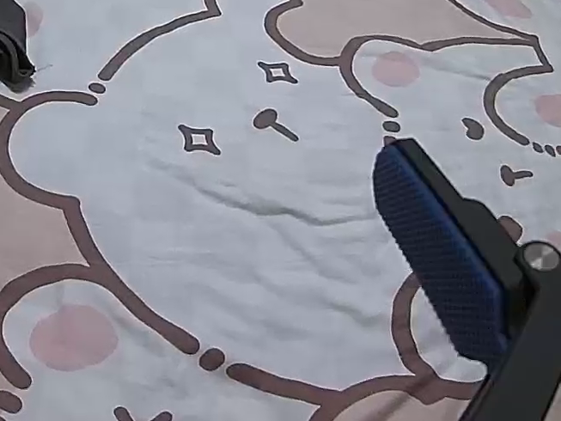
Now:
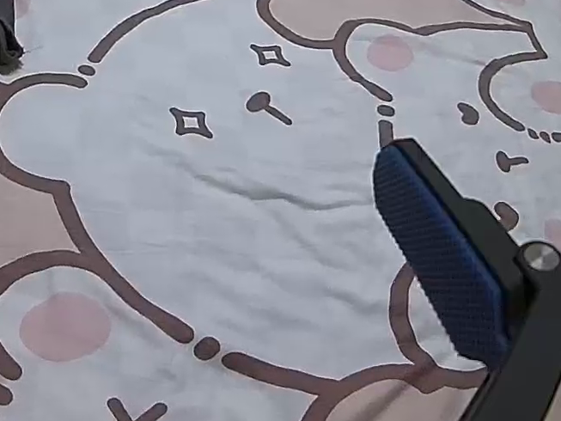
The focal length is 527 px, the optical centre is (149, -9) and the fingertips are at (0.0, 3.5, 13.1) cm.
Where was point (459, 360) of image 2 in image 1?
[460, 366]
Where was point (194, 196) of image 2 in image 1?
[198, 208]
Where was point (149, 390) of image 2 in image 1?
[151, 398]
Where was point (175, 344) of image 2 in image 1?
[180, 355]
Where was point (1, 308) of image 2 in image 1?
[12, 319]
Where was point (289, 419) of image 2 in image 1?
out of view
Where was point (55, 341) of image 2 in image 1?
[63, 351]
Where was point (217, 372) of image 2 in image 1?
[219, 381]
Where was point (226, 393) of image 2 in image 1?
[227, 402]
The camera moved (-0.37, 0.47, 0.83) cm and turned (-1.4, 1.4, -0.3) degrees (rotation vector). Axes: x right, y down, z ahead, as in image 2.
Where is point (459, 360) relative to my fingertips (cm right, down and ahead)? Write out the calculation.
Same point in image 1: (460, 366)
Lens distortion: too large to triangulate
Depth ≈ 20.1 cm
Right of the camera ≈ 17.3 cm
Down from the camera ≈ 20.6 cm
From the fingertips = (right, down, depth) - fingertips = (17.3, 20.6, 20.1) - (0.0, 3.5, 13.1) = (17.3, 17.1, 7.0) cm
Would closing now pinch that exact spot? no
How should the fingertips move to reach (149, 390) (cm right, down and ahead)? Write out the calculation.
Same point in image 1: (151, 398)
Lens distortion: too large to triangulate
Depth ≈ 20.5 cm
Right of the camera ≈ 0.0 cm
Down from the camera ≈ 19.6 cm
From the fingertips = (right, down, depth) - fingertips = (0.0, 19.6, 20.5) - (0.0, 3.5, 13.1) = (0.0, 16.1, 7.4) cm
Would closing now pinch that exact spot? no
